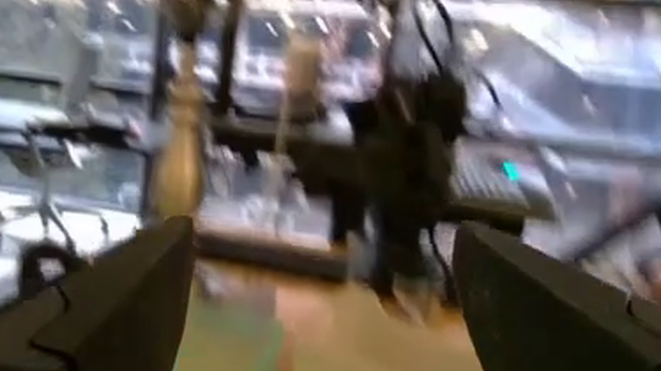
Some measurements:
<question>In this picture, how far from the camera is the spot at pixel (527, 313)? A rough figure will do. Say it as you would aloud.</question>
<answer>Eight centimetres.</answer>
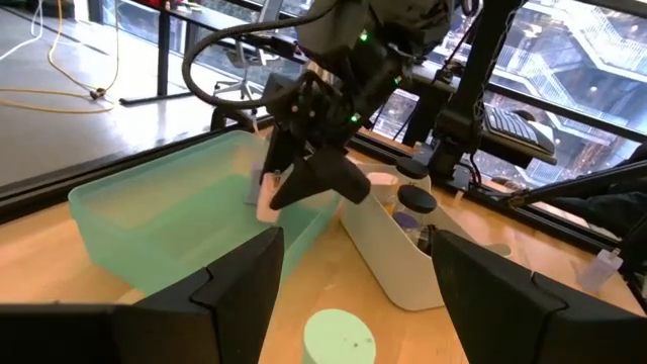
<question>In this picture, how far from the camera is the spot at pixel (115, 147)? A rough figure will do. Say it as you would aloud.</question>
<answer>Two hundred one centimetres.</answer>
